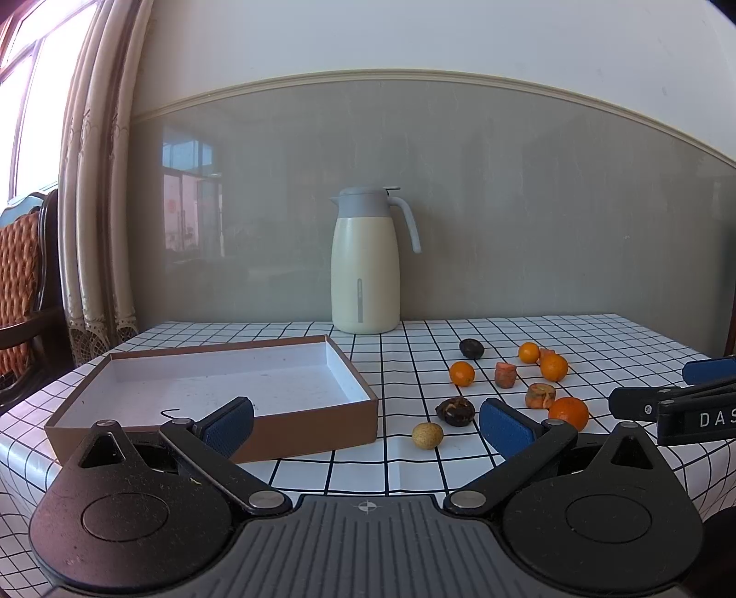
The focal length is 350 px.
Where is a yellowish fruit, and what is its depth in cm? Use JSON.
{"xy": [428, 434], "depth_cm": 28.7}
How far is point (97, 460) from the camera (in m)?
0.07
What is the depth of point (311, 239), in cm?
71.5
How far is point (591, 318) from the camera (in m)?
0.70
